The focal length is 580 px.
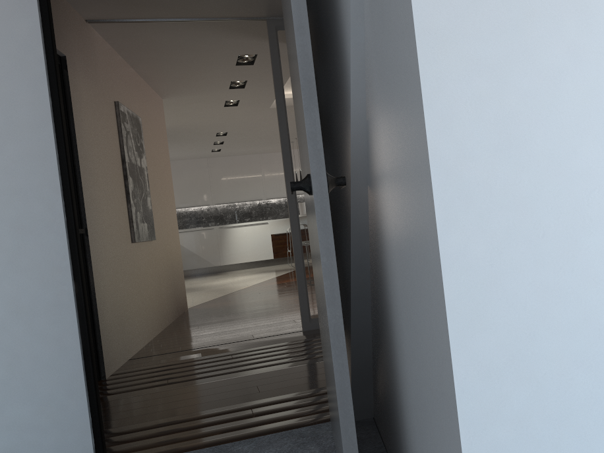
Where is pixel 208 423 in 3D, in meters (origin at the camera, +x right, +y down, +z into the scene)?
(-0.43, 0.90, 2.69)

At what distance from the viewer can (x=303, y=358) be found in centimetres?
372

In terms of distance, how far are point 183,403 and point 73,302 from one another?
1068mm

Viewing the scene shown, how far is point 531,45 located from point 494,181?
0.24 metres

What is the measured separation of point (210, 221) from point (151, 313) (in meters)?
8.00

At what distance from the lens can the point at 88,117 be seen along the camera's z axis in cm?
417

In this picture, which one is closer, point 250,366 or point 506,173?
point 506,173

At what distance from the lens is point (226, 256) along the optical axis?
12578 mm

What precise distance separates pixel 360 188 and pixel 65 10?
3078mm

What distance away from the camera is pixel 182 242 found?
40.7 ft

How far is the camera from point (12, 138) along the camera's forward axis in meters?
2.22

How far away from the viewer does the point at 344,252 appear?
2.05 m

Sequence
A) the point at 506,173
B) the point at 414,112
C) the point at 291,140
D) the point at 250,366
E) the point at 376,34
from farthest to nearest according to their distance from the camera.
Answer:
the point at 291,140
the point at 250,366
the point at 376,34
the point at 414,112
the point at 506,173

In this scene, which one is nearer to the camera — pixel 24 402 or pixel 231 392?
pixel 24 402

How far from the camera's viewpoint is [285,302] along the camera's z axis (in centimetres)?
647

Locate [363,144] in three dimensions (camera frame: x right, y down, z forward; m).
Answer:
(0.18, -0.24, 1.68)

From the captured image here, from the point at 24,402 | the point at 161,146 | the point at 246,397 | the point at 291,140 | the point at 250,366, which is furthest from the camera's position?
the point at 161,146

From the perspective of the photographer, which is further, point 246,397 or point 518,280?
point 246,397

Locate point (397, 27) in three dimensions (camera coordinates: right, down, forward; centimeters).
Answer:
(18, -37, 107)

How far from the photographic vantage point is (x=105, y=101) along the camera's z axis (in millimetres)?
4627

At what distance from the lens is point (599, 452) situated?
3.14 feet

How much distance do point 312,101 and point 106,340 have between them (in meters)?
2.98

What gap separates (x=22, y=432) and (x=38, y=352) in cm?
29
